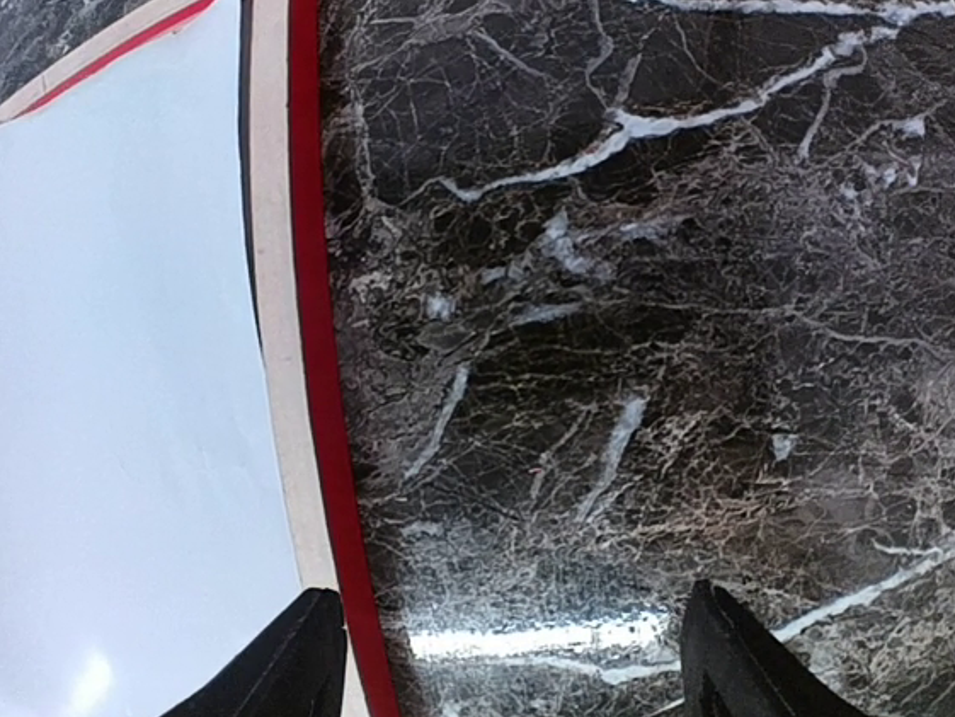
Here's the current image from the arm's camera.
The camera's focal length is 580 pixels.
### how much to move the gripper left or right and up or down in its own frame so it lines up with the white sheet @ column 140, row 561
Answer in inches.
6.8 in left; 4.1 in down

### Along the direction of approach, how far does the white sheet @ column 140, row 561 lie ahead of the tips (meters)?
Roughly 0.086 m

